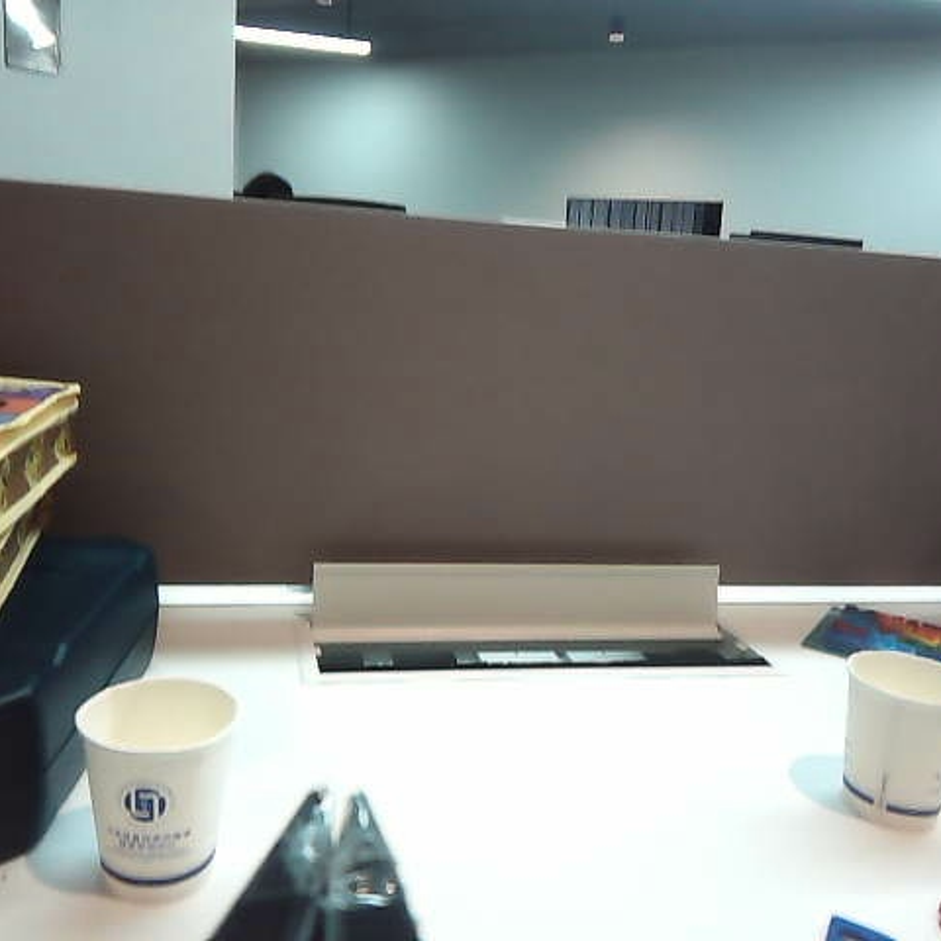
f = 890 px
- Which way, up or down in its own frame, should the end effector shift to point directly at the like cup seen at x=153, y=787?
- Down.
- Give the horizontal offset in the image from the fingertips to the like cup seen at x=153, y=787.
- Left: 0.111 metres.
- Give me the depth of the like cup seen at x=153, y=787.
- 0.397 metres.
